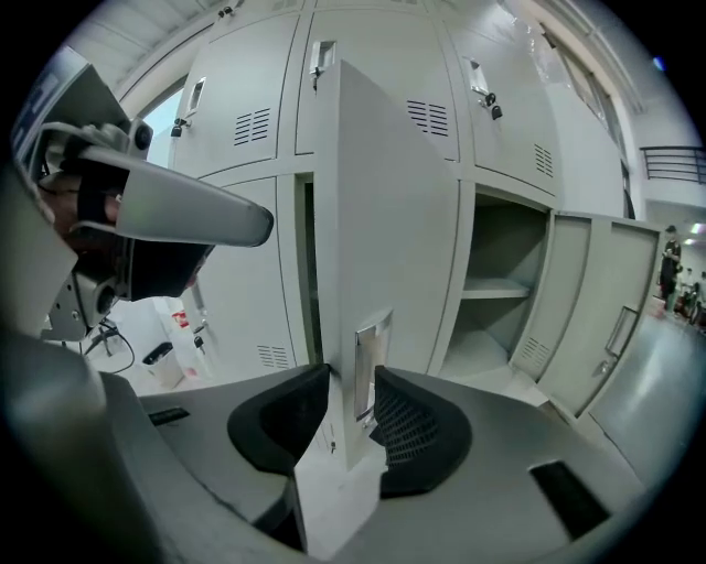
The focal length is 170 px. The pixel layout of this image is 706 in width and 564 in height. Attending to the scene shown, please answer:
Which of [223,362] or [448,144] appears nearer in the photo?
[448,144]

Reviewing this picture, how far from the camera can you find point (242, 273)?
26.9cm

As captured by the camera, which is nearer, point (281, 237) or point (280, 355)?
point (281, 237)

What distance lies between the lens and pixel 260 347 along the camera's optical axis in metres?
0.319

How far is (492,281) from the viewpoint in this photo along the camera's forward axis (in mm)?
401

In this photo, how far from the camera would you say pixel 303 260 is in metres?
0.277

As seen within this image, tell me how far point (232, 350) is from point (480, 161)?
0.632 metres

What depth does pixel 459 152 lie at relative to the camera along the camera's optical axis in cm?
19.9

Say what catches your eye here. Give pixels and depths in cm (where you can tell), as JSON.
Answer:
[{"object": "locker door", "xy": [386, 198]}, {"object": "shelf", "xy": [498, 290], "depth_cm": 33.0}, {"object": "metal handle plate", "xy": [367, 360]}]

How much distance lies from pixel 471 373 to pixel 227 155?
72.1 centimetres

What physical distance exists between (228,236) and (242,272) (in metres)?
0.243

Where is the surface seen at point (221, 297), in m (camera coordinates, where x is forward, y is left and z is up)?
(0.286, 0.265, -0.034)

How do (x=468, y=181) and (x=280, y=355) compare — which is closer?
(x=468, y=181)

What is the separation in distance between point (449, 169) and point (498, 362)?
0.522 metres

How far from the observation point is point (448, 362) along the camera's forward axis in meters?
0.400

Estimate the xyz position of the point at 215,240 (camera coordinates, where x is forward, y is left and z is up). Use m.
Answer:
(0.065, 0.064, 0.019)

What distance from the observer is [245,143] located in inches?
7.88

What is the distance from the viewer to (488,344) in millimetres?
442
